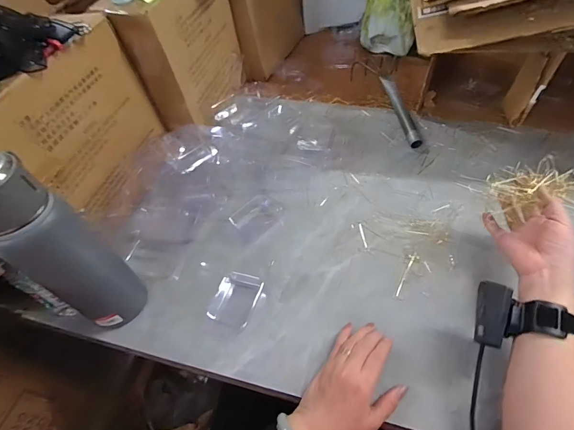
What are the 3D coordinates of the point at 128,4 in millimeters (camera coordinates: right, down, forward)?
(-255, -344, 605)

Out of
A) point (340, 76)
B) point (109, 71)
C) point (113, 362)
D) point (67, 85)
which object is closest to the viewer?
point (67, 85)

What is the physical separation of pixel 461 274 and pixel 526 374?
174 millimetres

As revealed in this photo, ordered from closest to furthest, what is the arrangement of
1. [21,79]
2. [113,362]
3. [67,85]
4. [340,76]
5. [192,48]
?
[21,79], [67,85], [192,48], [113,362], [340,76]

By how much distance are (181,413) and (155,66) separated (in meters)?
0.685

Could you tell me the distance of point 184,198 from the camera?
0.623m

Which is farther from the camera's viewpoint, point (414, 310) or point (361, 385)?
point (414, 310)

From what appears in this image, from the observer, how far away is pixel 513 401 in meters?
0.343

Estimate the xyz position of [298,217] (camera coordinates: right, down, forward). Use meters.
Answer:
(0.022, 0.004, 0.618)

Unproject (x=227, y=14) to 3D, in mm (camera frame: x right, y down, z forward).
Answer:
(-127, -437, 787)

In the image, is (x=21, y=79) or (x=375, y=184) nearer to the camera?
(x=21, y=79)

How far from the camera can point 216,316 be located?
527 mm

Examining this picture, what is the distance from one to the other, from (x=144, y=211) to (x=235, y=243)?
6.48 inches

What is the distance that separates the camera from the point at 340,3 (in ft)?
3.292

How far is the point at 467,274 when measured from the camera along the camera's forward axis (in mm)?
495

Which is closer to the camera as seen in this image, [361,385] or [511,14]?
[361,385]

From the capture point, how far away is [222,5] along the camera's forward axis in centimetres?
76.9

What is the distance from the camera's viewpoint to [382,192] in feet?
2.057

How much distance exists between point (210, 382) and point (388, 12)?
0.954m

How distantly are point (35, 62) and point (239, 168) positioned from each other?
325mm

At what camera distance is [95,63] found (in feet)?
1.881

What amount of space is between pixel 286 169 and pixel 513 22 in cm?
43.2

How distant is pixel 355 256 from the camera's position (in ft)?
1.805
